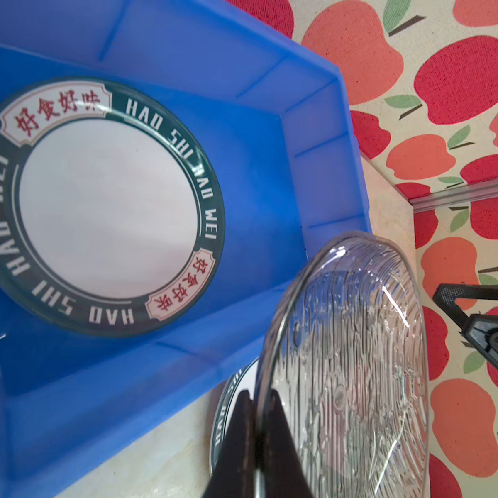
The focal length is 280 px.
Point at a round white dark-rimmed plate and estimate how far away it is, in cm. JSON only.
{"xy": [94, 201], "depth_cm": 20.7}
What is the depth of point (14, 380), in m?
0.170
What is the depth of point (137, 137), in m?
0.234
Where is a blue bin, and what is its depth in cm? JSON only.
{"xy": [84, 412], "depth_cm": 14.1}
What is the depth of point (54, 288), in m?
0.177
